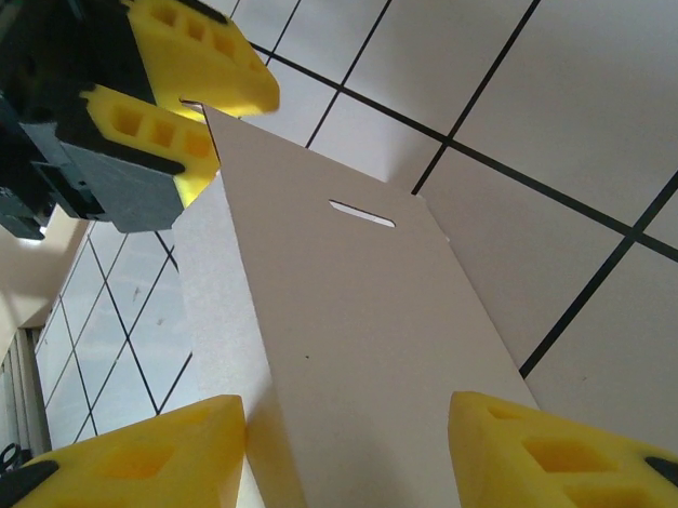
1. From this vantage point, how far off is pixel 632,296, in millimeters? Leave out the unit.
161
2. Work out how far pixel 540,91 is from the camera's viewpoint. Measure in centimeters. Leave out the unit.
20.0
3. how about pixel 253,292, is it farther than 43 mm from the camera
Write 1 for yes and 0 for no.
1
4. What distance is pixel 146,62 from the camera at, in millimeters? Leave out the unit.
173
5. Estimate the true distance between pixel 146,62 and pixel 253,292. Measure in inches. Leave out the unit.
5.0
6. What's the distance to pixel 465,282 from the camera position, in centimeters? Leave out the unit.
19.7
